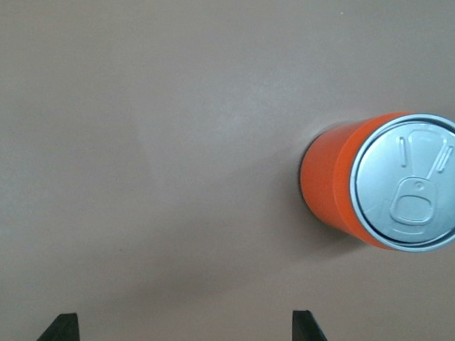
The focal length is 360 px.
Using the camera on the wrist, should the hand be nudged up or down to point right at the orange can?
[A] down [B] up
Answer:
[B] up
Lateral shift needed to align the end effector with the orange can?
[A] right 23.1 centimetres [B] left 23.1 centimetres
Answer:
[A] right 23.1 centimetres
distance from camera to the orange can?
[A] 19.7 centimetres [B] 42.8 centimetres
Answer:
[B] 42.8 centimetres
